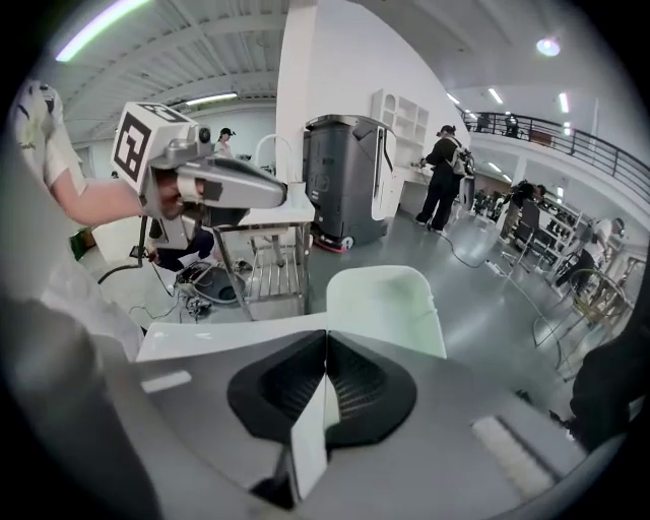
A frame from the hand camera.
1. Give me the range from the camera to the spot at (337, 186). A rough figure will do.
105 cm
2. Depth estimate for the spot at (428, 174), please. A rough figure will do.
216 cm
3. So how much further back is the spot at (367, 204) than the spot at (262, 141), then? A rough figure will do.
63 cm
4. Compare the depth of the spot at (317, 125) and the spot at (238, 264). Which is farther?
the spot at (238, 264)
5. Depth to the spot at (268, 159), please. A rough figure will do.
319 cm
